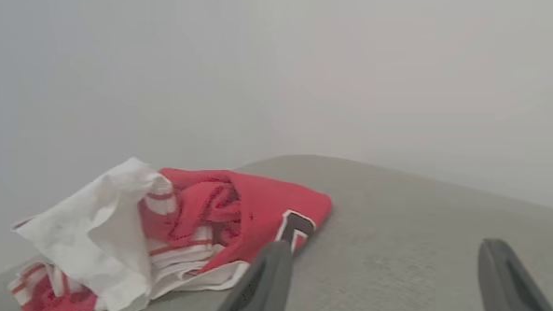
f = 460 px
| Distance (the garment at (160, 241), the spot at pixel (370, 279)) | 15.6cm |
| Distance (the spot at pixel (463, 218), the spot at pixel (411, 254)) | 7.1cm |
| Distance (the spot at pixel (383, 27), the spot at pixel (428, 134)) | 15.7cm |
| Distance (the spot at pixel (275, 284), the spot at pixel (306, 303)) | 23.6cm |
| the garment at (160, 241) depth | 35.8cm |
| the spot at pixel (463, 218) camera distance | 37.5cm |
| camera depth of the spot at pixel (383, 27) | 61.1cm |
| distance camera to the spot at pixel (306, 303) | 31.5cm |
